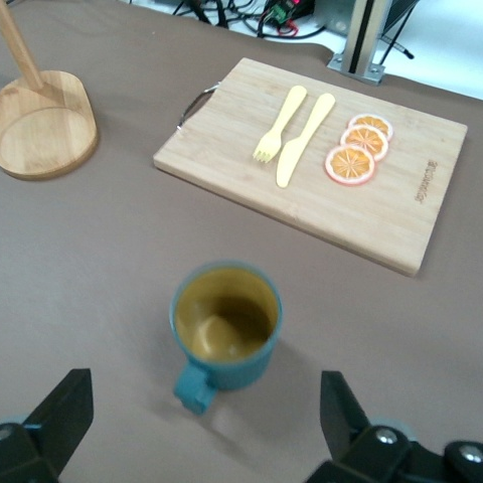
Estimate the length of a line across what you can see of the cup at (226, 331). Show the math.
Real span ≈ 10.6 cm
Opposite edges: (222, 262), (230, 388)
Span in the image = √((230 - 222)² + (388 - 262)²) = 126 px
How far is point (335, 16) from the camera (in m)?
0.66
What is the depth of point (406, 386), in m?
0.34
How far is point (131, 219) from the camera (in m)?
0.45
